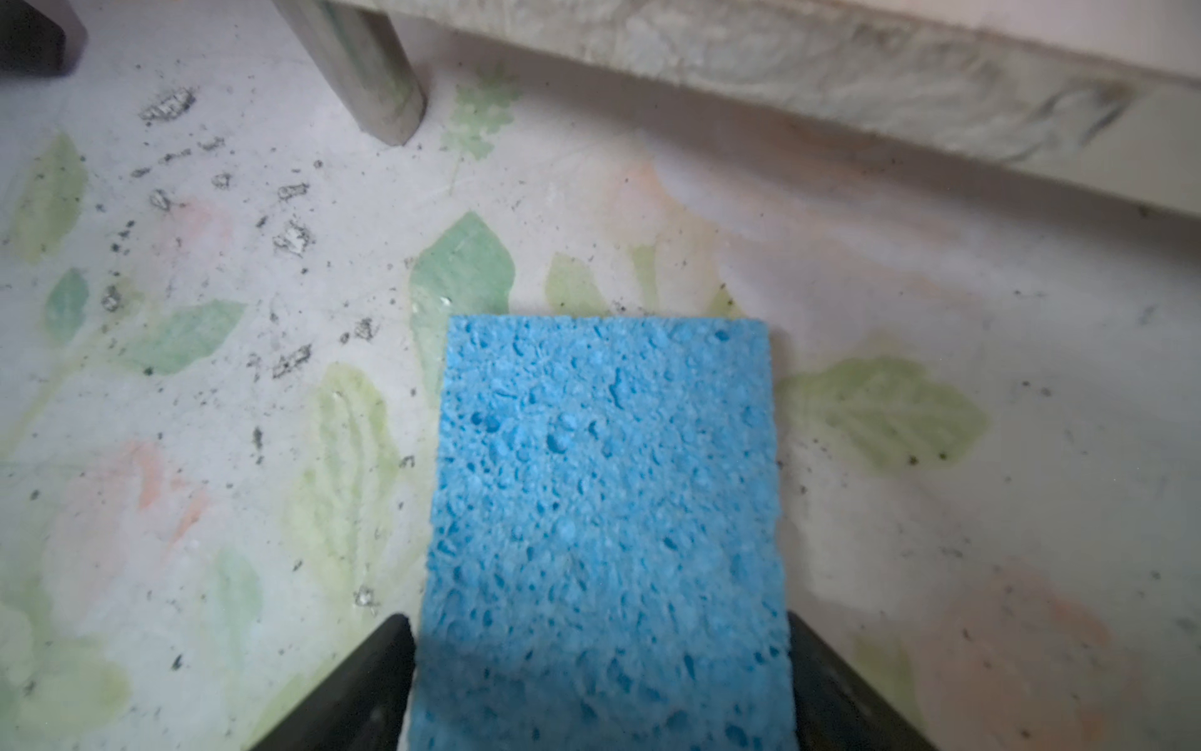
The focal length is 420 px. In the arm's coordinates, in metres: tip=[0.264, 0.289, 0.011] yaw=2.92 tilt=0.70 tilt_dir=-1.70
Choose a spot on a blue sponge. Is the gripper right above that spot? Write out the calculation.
Blue sponge: at (602, 632)
Spot straight below the gripper: (584, 638)
Gap right in the image: about 0.005 m
Gap up in the image: about 0.005 m
Image right, in the arm's axes = (cos(yaw), sin(yaw)) = (cos(2.92), sin(2.92)) = (-0.976, 0.220)
Image up, in the arm's axes = (-sin(yaw), cos(yaw)) = (-0.220, -0.976)
Move = gap right * image right + gap up * image up = 0.005 * (-0.976, 0.220) + 0.005 * (-0.220, -0.976) = (-0.006, -0.004) m
Target = tip + move = (0.264, 0.289) + (-0.006, -0.004) = (0.258, 0.285) m
Length of the move = sqrt((-0.006)^2 + (-0.004)^2) = 0.007 m
Lined up (within 0.02 m)? 0.007 < 0.02, so yes
